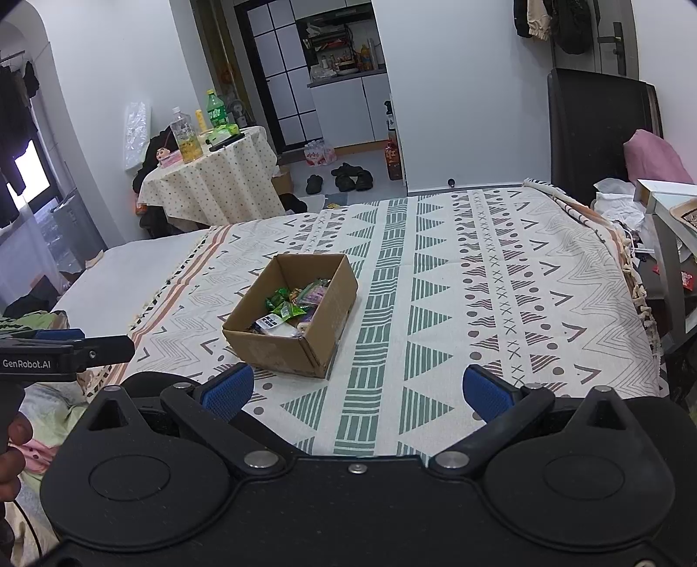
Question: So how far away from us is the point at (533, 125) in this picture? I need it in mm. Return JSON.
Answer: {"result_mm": 1474}

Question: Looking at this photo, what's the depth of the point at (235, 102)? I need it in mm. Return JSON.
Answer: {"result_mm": 2939}

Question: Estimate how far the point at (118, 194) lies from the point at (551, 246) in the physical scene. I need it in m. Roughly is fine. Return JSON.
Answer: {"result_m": 2.15}

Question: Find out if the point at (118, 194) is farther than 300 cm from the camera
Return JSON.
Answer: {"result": false}

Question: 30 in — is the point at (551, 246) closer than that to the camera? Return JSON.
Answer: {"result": true}

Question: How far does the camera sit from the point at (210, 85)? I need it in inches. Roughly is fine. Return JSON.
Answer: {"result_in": 67}

